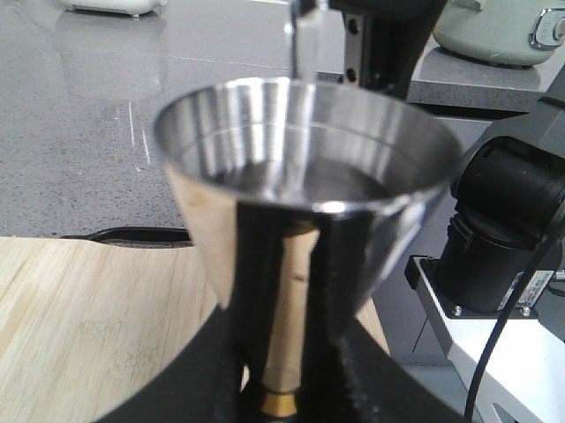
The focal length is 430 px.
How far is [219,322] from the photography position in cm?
7.7

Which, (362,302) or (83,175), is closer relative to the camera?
(362,302)

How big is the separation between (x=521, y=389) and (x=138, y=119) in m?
0.451

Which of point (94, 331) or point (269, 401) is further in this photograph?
point (94, 331)

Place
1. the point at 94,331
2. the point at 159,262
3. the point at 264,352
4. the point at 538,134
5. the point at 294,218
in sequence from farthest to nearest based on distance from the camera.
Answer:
the point at 538,134, the point at 159,262, the point at 94,331, the point at 264,352, the point at 294,218

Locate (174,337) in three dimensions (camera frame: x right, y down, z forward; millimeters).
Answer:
(-56, 74, 225)

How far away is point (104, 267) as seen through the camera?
0.261 meters

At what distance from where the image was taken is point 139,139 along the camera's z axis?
0.442 metres

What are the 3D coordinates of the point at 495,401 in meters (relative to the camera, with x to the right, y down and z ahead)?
(0.188, 0.184, 0.389)

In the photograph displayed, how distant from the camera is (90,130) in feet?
1.457

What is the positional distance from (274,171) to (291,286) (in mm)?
44

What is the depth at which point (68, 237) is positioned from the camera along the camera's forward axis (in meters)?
0.306

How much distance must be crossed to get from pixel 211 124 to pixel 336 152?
1.15 inches

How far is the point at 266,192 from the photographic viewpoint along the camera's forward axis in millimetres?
96

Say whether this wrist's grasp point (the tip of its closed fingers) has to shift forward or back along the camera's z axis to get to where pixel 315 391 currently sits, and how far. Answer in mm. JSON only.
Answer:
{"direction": "back", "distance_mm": 45}

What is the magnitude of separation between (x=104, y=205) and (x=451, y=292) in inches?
12.77

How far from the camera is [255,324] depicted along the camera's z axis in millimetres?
63

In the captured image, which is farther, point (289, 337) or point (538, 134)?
point (538, 134)

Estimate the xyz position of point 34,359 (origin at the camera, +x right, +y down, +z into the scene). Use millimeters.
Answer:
(-116, 77, 205)

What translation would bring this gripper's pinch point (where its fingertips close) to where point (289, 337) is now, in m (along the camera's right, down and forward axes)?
(0.001, -0.012, -0.053)

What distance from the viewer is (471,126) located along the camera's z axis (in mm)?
789

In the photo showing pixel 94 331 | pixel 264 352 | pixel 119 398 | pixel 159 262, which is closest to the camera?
pixel 264 352

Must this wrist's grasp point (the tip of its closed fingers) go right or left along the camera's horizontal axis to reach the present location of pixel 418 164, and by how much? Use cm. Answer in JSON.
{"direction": "right", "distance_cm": 2.7}

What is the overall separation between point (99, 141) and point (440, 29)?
759 millimetres

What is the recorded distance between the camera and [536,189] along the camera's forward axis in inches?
13.47

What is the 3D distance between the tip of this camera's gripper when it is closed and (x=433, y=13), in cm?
9.3

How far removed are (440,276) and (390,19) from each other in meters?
0.364
